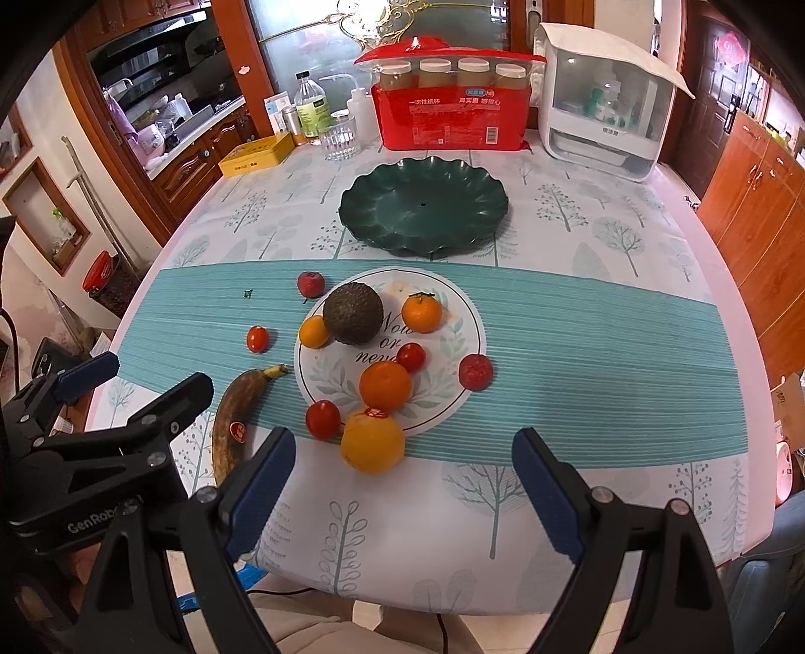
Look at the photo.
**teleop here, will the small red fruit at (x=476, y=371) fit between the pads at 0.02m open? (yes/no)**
no

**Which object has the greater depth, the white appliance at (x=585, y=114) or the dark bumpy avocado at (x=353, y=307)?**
the white appliance

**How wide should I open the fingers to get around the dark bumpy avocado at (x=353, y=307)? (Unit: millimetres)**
59mm

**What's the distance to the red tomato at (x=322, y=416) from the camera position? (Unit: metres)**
0.263m

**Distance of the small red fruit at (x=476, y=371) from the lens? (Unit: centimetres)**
26.8cm

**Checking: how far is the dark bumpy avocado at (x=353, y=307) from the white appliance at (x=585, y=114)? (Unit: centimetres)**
59.2cm

